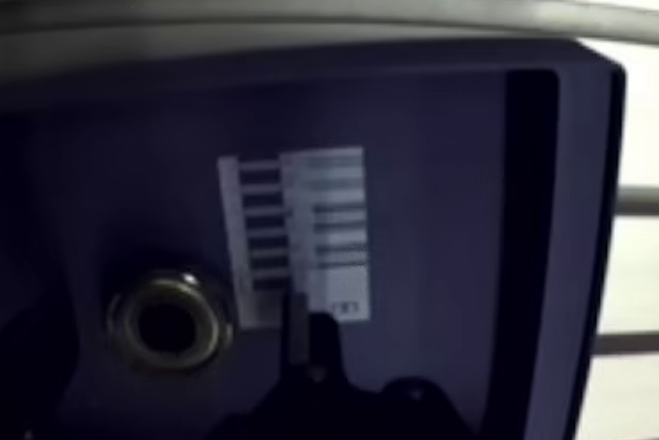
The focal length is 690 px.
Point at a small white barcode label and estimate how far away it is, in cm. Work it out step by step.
Location: (294, 195)
Opposite edges: (229, 243), (367, 233)
Apparent size = sqrt((367 - 229)^2 + (243 - 233)^2) = 138 px
Real size: about 3.6 cm
Depth = focal length * real size / apparent size = 690 * 3.6 / 138 = 18.0 cm
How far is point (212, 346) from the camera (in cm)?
17.7
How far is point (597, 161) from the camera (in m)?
0.14
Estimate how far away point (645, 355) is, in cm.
20.4
